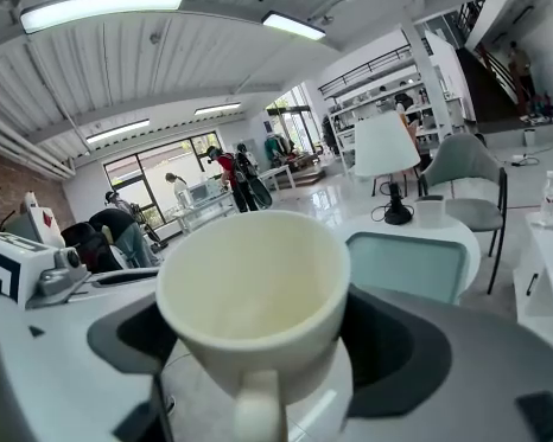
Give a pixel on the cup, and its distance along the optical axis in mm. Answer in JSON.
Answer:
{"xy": [258, 309], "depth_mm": 124}

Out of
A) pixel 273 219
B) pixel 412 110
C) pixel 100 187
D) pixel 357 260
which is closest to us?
pixel 273 219

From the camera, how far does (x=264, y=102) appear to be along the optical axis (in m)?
4.282

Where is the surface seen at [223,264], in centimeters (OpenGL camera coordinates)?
(-3.3, -2.9, -11.1)

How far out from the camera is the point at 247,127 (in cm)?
469.3

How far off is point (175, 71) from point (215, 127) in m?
2.436

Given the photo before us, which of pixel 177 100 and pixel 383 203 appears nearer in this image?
pixel 383 203

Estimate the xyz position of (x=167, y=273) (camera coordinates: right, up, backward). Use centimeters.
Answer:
(-5.8, -3.0, -8.7)

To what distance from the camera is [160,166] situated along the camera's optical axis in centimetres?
391.4

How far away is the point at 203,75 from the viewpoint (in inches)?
91.43

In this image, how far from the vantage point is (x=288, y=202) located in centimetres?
367.9

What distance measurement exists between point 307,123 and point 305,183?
7.435 ft

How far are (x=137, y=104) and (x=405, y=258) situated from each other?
367.1 centimetres

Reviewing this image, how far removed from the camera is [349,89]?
2916 millimetres

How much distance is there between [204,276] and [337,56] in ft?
14.763

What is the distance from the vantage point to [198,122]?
408.8 cm

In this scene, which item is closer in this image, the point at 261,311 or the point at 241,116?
the point at 261,311

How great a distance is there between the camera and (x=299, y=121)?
199.14 inches
